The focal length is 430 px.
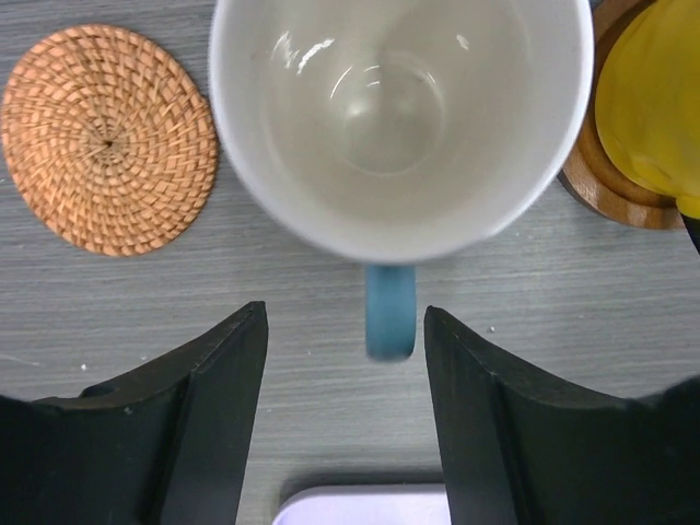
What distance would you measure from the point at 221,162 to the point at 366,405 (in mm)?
148

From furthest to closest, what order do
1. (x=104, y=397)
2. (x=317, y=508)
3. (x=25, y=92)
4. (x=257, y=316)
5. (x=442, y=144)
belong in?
(x=317, y=508) → (x=25, y=92) → (x=442, y=144) → (x=257, y=316) → (x=104, y=397)

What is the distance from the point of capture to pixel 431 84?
0.18m

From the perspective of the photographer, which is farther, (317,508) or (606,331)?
(317,508)

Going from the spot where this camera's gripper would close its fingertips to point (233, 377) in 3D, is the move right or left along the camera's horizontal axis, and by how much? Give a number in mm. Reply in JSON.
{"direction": "left", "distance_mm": 26}

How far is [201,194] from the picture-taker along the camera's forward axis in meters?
0.21

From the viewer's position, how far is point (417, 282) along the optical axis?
215mm

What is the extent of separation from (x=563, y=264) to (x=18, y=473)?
0.713ft

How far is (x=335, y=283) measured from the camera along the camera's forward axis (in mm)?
218

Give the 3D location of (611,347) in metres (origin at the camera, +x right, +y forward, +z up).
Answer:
(0.134, 0.217, -0.043)

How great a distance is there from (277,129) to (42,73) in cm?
16.7

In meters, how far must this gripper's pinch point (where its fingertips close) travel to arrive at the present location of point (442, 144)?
0.08

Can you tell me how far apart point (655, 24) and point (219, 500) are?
192mm

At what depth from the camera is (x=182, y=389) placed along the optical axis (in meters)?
0.07

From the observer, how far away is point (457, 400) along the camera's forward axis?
4.05 inches

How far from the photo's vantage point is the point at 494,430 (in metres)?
0.08

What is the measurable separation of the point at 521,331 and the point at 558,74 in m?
0.15

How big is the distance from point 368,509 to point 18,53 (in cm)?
29.8

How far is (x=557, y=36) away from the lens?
93mm

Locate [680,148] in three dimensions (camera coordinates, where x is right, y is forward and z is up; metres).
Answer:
(0.104, 0.133, 0.037)

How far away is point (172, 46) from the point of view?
195 mm

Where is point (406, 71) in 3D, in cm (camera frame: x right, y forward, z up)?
(2.4, 17.9, 8.1)

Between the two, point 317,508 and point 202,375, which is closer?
point 202,375

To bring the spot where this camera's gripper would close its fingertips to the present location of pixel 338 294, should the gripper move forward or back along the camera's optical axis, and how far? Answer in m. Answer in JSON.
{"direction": "forward", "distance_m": 0.070}

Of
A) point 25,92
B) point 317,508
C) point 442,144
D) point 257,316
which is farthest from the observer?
point 317,508

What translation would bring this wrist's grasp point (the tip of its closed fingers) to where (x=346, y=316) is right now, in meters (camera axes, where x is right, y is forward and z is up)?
(0.000, 0.073, -0.010)
